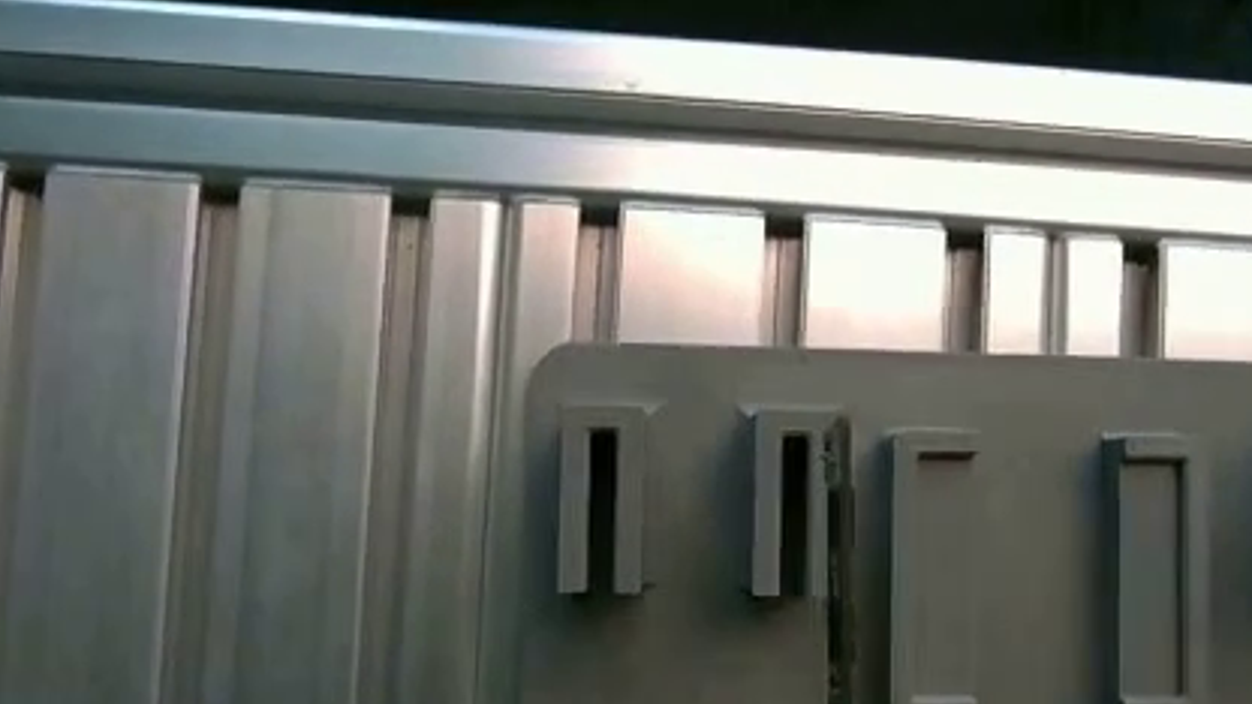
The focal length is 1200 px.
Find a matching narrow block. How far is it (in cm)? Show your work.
Position in the image: (1157, 591)
Opposite edges: (1106, 580), (1208, 580)
Apparent size = 1208 - 1106 = 102 px
Actual size ≈ 2.0 cm
Distance from the camera = focal length · actual size / apparent size = 1200 · 2.0 / 102 = 23.5 cm
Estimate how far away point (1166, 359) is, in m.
0.259
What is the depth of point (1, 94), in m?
0.244
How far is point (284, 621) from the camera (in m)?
0.241
